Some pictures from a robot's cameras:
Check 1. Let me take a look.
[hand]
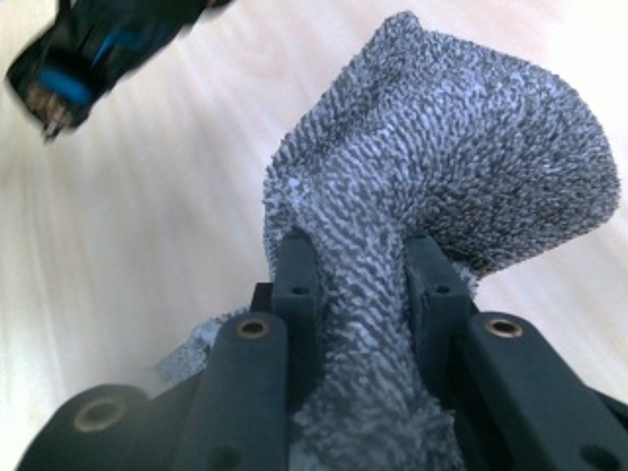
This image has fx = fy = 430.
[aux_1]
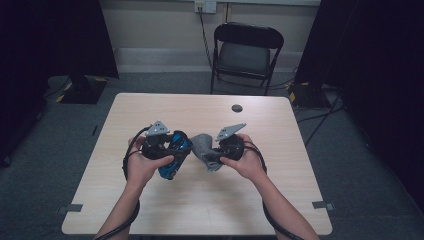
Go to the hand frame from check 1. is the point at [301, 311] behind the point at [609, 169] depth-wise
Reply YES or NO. NO
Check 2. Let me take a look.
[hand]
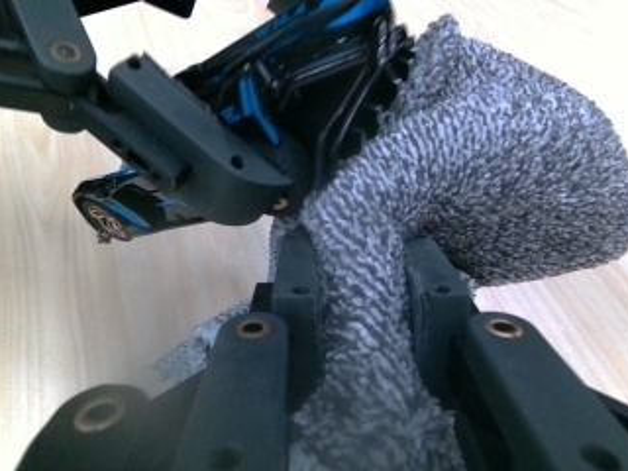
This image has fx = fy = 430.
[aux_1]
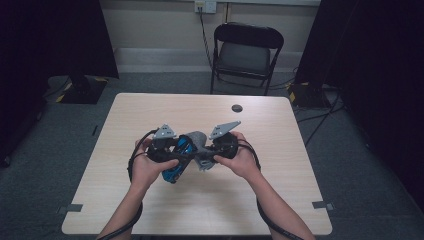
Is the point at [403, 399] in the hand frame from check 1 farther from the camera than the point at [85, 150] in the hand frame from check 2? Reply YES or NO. NO
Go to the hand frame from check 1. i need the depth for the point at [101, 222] 23.7 cm
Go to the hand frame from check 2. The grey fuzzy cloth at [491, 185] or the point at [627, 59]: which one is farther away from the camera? the point at [627, 59]
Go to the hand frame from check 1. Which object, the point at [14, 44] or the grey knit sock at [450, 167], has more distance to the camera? the point at [14, 44]
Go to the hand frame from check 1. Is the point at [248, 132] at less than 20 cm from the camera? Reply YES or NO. NO
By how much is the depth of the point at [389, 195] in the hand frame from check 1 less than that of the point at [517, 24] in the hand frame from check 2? 24.4 cm
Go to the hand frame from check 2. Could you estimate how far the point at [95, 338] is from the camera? 22.3 cm
